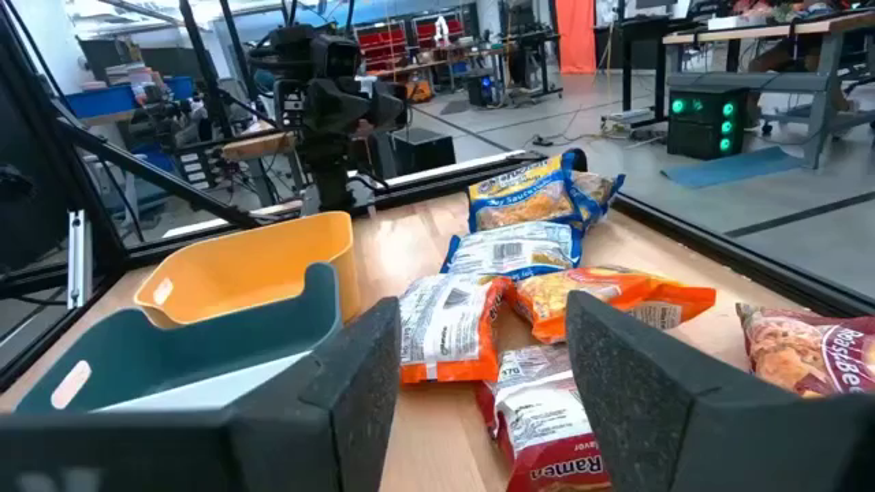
- From the viewpoint of someone facing the lens, which side is the orange packet located at x=451, y=302 on when compared to the red-and-yellow plastic ramen packet located at x=810, y=349, right or left?
= right
- Which direction, left or right, in the image should the red-and-yellow plastic ramen packet located at x=810, y=349 be carried to place it onto the orange packet located at x=451, y=302?
= left
